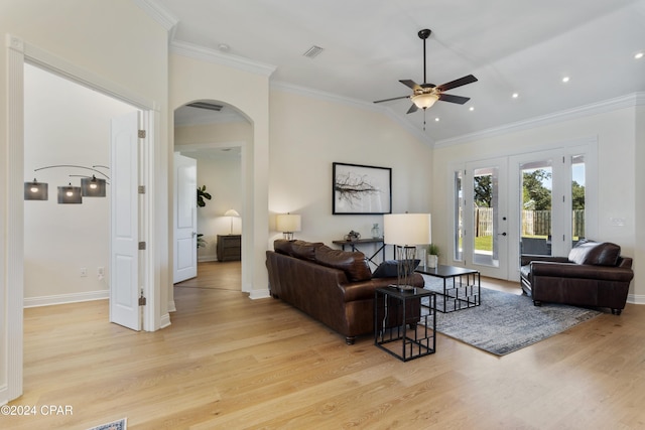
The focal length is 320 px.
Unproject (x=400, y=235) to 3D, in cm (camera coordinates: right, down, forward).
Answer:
(72, 19, 292)

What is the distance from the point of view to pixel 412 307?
3359 mm

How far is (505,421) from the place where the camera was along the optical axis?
200 centimetres

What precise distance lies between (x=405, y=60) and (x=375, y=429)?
182 inches

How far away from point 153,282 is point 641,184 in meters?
6.78

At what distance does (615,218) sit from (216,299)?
6.24 meters

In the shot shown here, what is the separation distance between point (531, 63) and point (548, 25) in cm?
83

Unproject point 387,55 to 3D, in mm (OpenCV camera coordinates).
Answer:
(941, -2304, 4590)

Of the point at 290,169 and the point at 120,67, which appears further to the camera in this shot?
the point at 290,169

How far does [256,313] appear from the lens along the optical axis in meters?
4.15

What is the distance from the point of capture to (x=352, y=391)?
92.2 inches

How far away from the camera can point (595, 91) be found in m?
4.77

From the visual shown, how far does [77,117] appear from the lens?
4715 mm

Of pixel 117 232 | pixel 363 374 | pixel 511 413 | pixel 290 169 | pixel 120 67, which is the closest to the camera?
pixel 511 413

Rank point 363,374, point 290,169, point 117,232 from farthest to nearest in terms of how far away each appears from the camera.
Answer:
point 290,169 → point 117,232 → point 363,374

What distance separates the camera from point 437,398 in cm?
225

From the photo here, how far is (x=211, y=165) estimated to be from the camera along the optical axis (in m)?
9.04

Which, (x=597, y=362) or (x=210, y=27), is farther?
(x=210, y=27)

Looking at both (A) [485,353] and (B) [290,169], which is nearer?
(A) [485,353]

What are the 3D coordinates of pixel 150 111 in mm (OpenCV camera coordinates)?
(-1914, -1156, 3533)

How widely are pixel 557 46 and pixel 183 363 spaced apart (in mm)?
5712

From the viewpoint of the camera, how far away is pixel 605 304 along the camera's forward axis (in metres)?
4.06

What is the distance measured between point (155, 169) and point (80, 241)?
2339 mm
